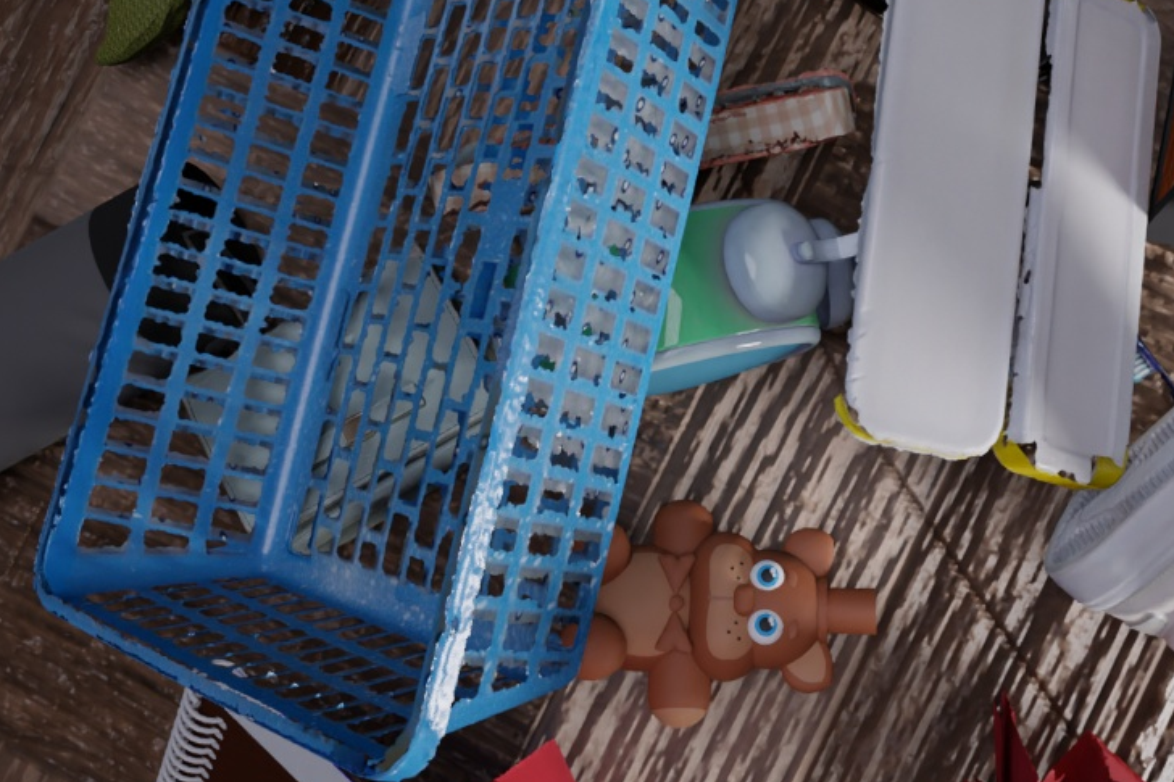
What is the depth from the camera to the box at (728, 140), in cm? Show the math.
Opposite edges: (429, 194), (850, 100)
Actual size across the line of sight ~ 18.7 cm
Size in the image = sqrt((850 - 429)**2 + (194 - 100)**2) = 431 px
Focal length ~ 1480 px
Depth = focal length * actual size / size in the image = 1480 * 18.7 / 431 = 64.2 cm
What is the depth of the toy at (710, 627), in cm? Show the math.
Opposite edges: (592, 615), (877, 613)
Actual size across the line of sight ~ 11.8 cm
Size in the image = sqrt((877 - 592)**2 + (615 - 613)**2) = 285 px
Depth = focal length * actual size / size in the image = 1480 * 11.8 / 285 = 61.3 cm
